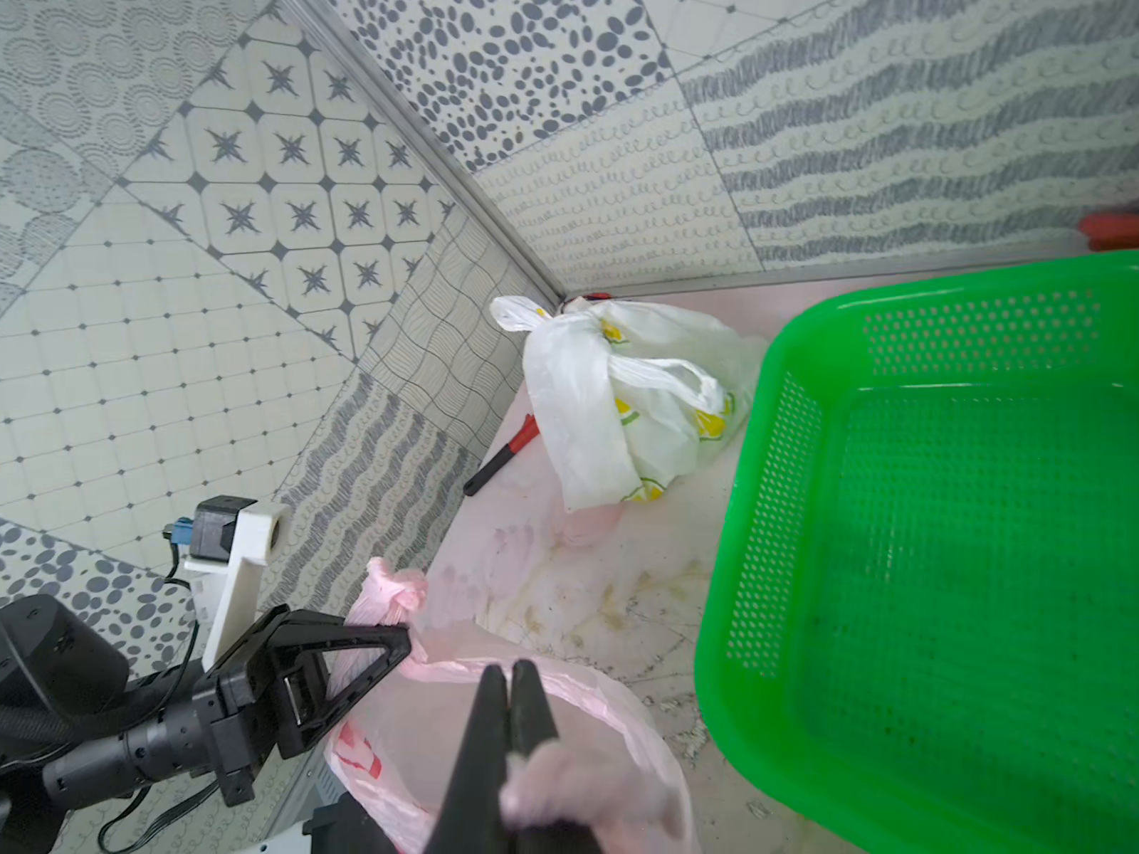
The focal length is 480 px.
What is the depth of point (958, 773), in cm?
31.4
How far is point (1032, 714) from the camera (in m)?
0.30
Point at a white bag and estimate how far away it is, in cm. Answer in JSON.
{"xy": [638, 375], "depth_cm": 44.0}
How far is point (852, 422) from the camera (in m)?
0.46
